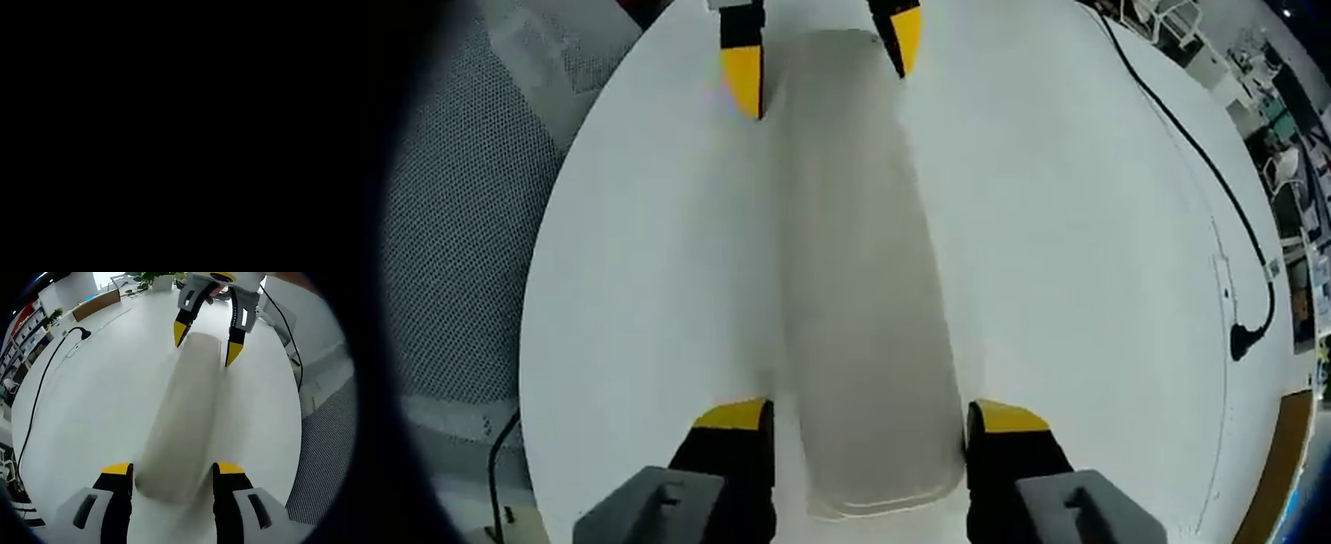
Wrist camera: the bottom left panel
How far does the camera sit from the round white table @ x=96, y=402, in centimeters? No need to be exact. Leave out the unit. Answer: 15
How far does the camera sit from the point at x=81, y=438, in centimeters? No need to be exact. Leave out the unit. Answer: 13
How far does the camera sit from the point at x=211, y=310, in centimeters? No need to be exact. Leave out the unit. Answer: 30
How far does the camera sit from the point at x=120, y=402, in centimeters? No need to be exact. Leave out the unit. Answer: 15
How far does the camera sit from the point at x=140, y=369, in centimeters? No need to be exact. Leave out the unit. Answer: 17
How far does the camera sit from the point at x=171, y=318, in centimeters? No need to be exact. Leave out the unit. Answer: 26
